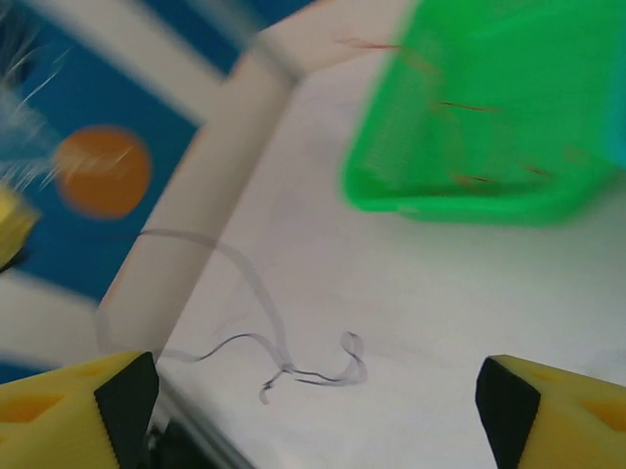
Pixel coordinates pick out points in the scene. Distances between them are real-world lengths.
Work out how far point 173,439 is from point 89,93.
58.5 centimeters.
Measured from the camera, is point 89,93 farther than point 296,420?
Yes.
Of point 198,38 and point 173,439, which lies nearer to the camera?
Point 173,439.
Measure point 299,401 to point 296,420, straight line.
2.2 centimeters.
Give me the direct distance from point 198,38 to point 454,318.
73.4 centimeters.
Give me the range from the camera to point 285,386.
48.4 centimeters.
